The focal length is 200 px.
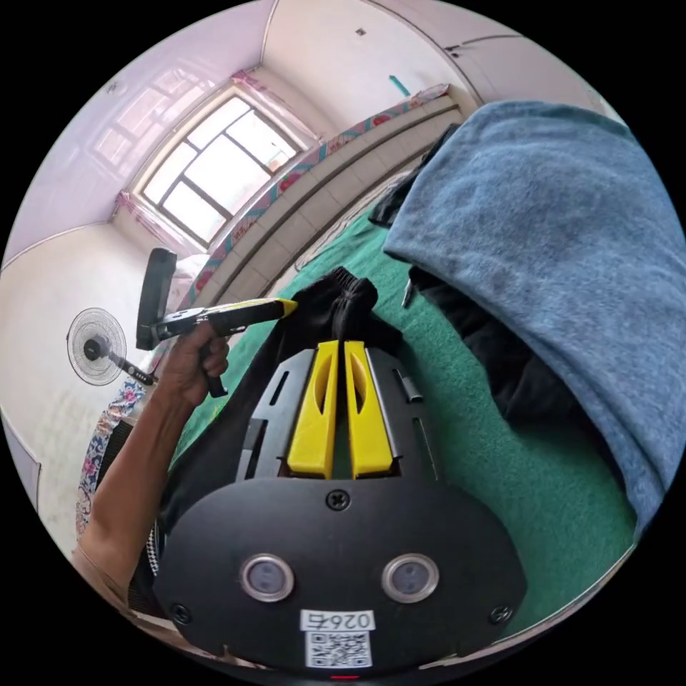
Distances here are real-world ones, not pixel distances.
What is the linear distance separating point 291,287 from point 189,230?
10.662 ft

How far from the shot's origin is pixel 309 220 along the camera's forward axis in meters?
1.37

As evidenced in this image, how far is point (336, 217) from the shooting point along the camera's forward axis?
1.41m

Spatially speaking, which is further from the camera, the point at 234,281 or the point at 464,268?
the point at 234,281

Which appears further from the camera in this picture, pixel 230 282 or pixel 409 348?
pixel 230 282

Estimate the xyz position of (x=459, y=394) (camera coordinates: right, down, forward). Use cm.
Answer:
(13.2, 5.0, 20.0)

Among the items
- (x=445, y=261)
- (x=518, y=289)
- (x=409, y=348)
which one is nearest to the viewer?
(x=518, y=289)

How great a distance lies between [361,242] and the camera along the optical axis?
550 millimetres

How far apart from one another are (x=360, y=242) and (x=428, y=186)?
346mm

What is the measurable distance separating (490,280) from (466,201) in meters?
0.12

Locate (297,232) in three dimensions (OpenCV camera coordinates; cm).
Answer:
(-35.1, -92.4, 140.2)

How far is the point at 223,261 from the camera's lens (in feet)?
4.26

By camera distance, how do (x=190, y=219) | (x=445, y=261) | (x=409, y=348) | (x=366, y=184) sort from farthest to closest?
1. (x=190, y=219)
2. (x=366, y=184)
3. (x=409, y=348)
4. (x=445, y=261)

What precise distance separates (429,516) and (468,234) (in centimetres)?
24.6

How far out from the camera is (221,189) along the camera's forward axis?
7.101 ft

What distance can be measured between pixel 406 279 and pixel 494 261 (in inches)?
8.09

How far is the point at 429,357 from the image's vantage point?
9.84 inches

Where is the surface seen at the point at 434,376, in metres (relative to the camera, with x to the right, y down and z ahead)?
(0.115, 0.033, 0.232)

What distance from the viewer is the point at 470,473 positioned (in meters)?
0.15

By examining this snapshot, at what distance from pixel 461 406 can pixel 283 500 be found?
0.21 metres

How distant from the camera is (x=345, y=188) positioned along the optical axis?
1290 millimetres

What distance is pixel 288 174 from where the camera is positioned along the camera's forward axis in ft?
3.63

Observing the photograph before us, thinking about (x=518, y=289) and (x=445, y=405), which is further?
(x=445, y=405)
